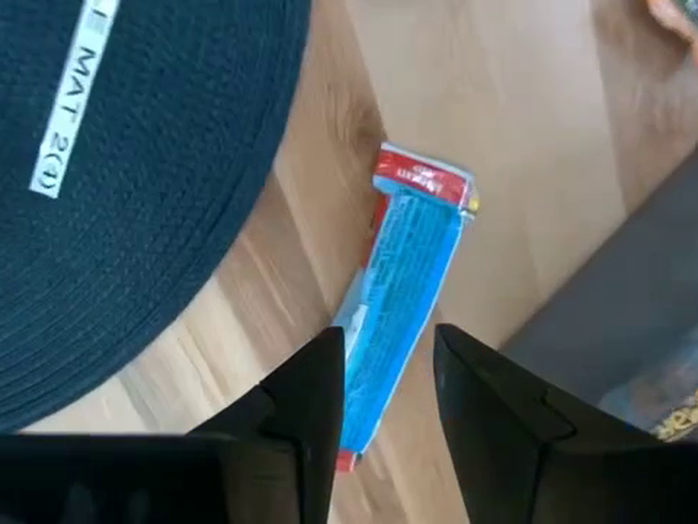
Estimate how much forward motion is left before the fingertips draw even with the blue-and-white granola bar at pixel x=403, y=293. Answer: About 0.060 meters.
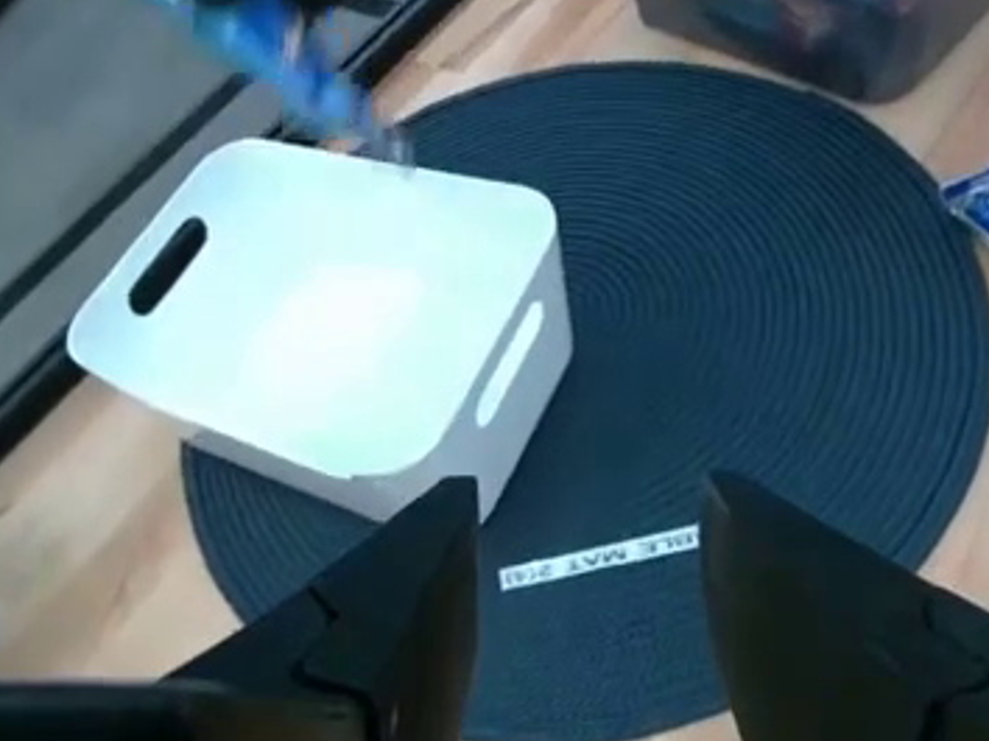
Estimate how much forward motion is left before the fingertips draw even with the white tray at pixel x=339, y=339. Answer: About 0.331 meters.
